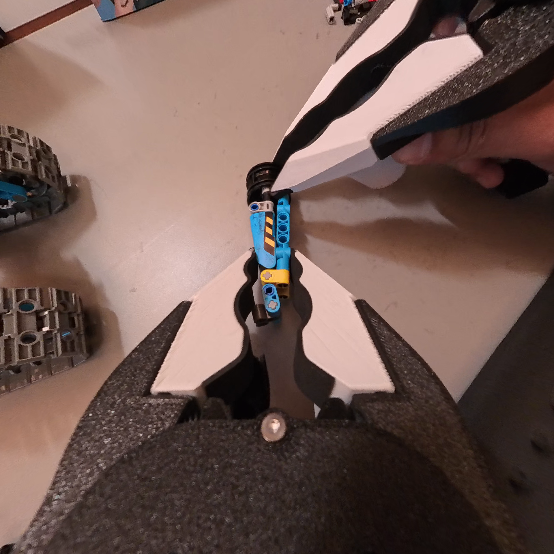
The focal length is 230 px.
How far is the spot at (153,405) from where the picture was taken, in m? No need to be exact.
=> 0.06
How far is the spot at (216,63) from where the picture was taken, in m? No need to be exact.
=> 0.23
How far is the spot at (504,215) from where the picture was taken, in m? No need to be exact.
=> 0.17
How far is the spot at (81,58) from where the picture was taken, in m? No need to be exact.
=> 0.23
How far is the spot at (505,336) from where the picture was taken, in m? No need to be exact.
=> 0.15
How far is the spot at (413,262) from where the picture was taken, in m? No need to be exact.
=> 0.16
